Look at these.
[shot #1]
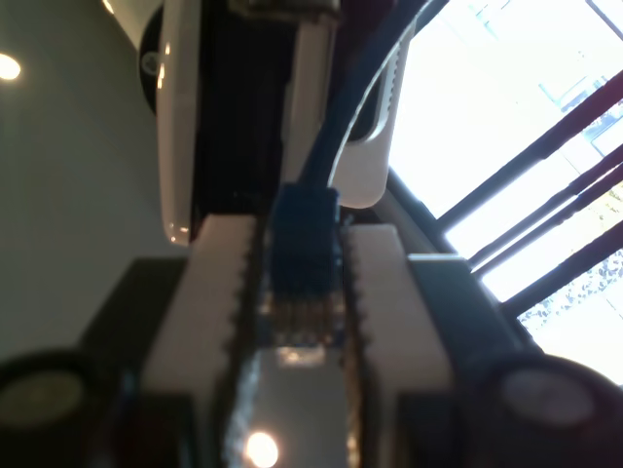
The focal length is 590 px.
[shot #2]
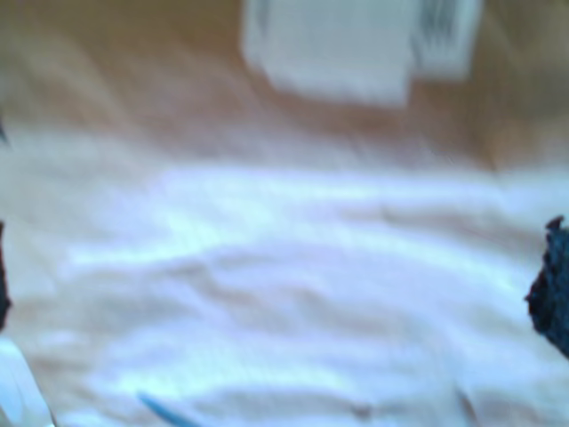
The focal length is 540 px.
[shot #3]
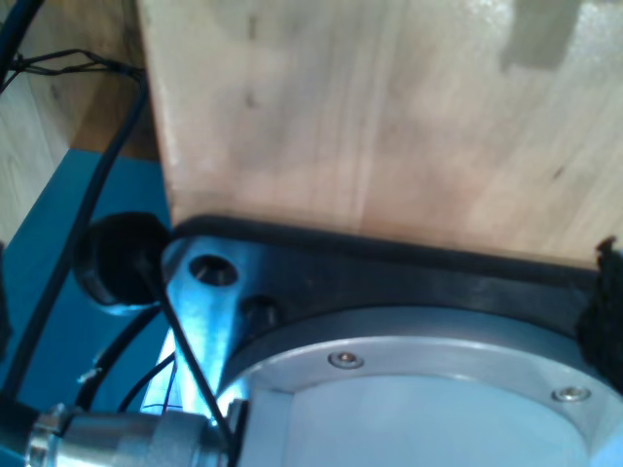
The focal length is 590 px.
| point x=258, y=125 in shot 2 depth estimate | 0.3 m |
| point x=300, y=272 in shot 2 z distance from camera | 0.3 m |
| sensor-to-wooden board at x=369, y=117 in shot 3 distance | 0.1 m |
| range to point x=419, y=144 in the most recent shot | 0.1 m |
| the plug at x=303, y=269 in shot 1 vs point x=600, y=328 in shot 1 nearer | the plug at x=303, y=269 in shot 1 |
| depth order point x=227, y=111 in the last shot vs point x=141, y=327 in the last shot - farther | point x=141, y=327 in the last shot |
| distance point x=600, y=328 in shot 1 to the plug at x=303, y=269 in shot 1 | 3.2 m |
